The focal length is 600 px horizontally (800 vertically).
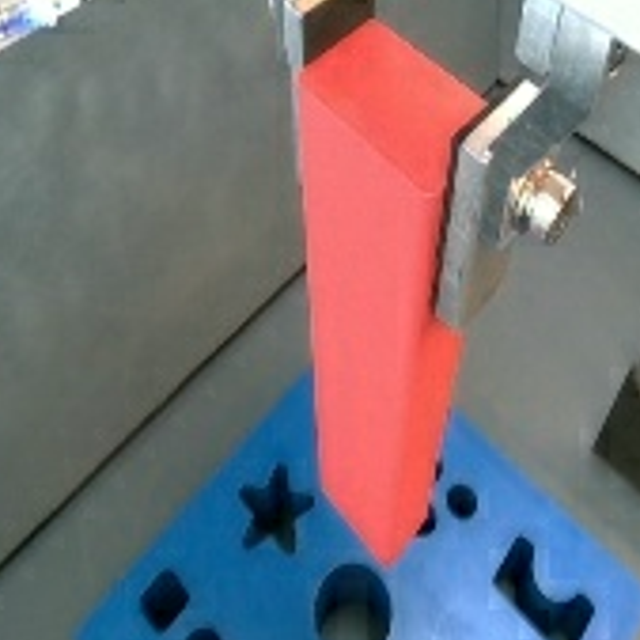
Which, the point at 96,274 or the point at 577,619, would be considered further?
the point at 96,274

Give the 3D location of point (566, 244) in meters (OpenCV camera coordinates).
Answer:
(0.220, -0.051, 0.518)

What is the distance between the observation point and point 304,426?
383mm

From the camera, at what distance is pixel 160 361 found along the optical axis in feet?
1.466

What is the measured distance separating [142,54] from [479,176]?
0.381 meters

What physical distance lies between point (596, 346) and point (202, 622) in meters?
0.336

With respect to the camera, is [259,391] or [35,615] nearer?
[35,615]

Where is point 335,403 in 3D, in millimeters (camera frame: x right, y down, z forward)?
(5, 20, 194)

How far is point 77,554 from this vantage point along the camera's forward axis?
1.309ft

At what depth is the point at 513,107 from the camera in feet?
0.376

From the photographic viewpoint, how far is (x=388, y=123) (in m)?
0.127

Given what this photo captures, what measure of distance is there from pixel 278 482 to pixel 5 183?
228mm

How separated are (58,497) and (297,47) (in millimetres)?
352

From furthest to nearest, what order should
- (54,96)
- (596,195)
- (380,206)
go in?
(596,195) → (54,96) → (380,206)

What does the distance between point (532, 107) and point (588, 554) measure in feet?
0.936

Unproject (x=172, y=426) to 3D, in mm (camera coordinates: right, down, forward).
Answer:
(-109, 59, 444)

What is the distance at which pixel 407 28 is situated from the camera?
1.822ft

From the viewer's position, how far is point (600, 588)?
1.056 feet

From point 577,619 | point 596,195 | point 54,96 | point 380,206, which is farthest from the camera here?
point 596,195

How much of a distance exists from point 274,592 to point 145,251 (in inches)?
8.36

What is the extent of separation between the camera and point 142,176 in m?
0.439

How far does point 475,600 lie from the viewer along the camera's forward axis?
0.322 meters
